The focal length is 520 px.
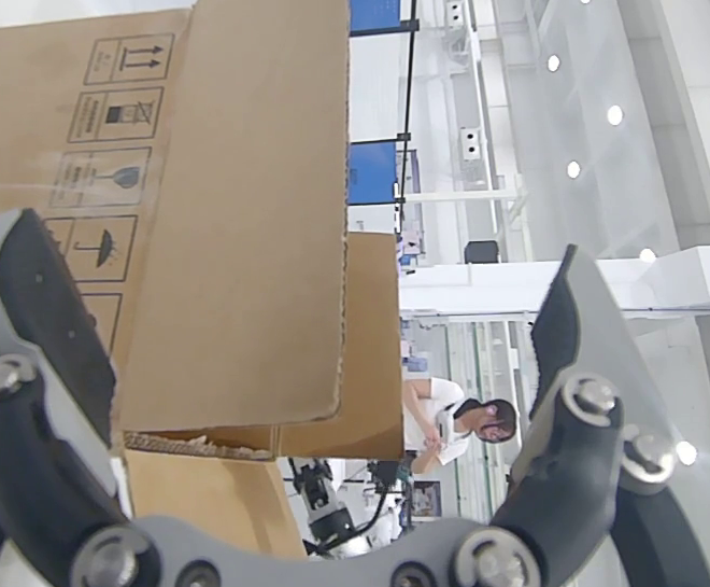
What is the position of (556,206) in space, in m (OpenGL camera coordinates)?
(2.439, 1.062, -6.382)

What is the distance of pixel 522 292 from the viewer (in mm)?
5929

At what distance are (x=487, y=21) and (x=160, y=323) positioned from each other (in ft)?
25.123

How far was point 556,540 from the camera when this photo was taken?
2.82 inches

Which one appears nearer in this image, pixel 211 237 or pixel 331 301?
pixel 331 301

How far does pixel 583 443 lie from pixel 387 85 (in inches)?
147.36

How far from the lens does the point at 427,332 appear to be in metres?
7.254

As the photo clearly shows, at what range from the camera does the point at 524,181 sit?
6.524 m

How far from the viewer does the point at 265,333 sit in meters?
0.163

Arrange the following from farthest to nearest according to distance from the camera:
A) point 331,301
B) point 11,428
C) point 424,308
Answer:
point 424,308
point 331,301
point 11,428

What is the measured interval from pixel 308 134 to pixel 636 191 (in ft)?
19.129

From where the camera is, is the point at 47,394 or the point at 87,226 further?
the point at 87,226

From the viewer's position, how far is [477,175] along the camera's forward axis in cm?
654.4

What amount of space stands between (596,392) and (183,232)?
16.5 cm

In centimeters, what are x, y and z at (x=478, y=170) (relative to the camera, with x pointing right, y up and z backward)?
(156.3, 155.5, -654.9)

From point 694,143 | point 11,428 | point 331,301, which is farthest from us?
point 694,143

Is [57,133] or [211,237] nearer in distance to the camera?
[211,237]

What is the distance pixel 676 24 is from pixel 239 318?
5.638 metres

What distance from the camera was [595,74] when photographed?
217.19 inches

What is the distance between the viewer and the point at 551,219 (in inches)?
252.49

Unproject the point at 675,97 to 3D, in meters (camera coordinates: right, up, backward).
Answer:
(2.935, 1.787, -4.706)

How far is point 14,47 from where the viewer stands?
26.9 centimetres
